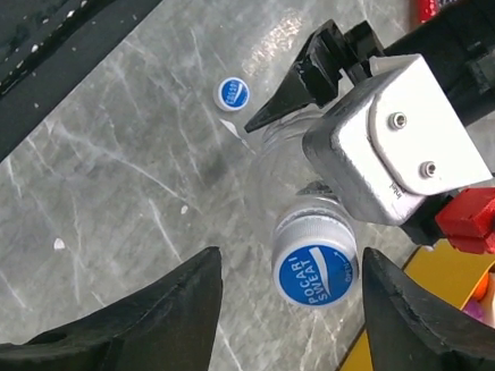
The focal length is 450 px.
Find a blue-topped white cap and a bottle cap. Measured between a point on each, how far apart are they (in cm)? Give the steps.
Blue-topped white cap: at (233, 92), depth ~ 40.1 cm
Bottle cap: at (313, 245), depth ~ 14.4 cm
Difference in the image plane ~ 13.2 cm
Depth difference = 40.1 - 14.4 = 25.7 cm
Distance = sqrt(difference in the image plane**2 + depth difference**2) = sqrt(13.2**2 + 25.7**2) = 28.9 cm
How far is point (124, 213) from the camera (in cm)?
38.9
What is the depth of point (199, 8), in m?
0.39
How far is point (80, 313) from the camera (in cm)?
38.5
